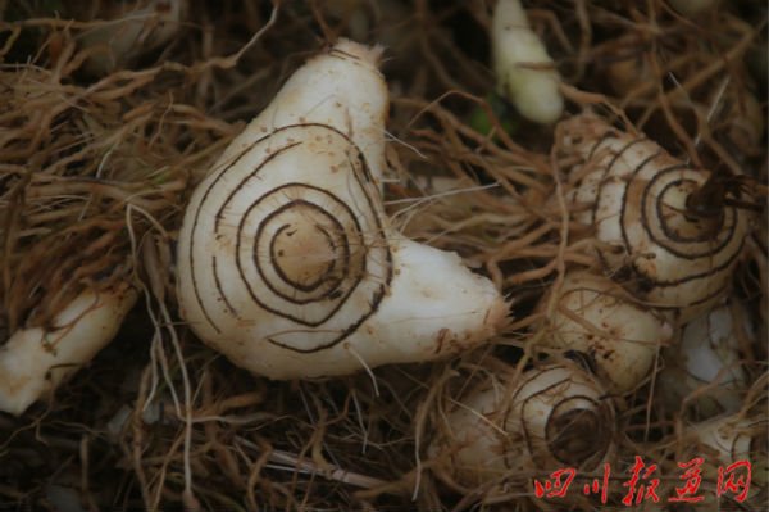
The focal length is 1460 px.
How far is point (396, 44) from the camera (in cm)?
23.9
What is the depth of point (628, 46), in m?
0.232
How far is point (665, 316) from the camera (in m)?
0.213
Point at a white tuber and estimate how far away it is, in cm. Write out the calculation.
Position in the image: (321, 240)
Opposite edges: (269, 107), (369, 366)
Apparent span = sqrt((369 - 269)^2 + (366 - 107)^2) = 278 px
Actual span: about 3.7 cm
Depth = focal length * actual span / apparent span = 1460 * 3.7 / 278 = 19.4 cm
